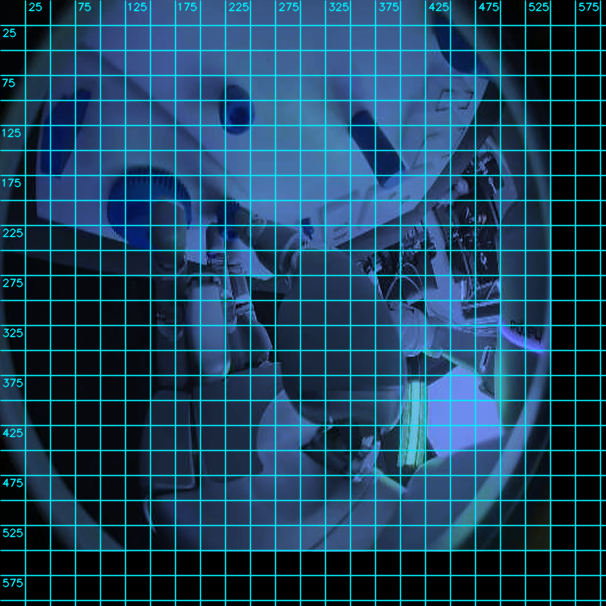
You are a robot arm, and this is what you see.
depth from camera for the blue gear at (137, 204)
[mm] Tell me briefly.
Somewhere near 67 mm.

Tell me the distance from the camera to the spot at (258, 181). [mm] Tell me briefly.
Maybe 102 mm.

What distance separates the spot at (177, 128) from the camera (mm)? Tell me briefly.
Around 51 mm.

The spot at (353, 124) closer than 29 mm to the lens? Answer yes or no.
no

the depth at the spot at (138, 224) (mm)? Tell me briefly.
About 71 mm.

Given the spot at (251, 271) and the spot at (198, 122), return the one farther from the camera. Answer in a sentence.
The spot at (251, 271) is farther.

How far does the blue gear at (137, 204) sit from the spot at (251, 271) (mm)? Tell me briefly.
Around 230 mm, point to point.

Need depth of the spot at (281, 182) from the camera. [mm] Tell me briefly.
Depth: 109 mm.

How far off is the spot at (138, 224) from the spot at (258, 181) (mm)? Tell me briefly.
Roughly 83 mm.

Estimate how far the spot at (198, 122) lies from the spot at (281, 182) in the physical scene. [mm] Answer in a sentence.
My estimate is 71 mm.

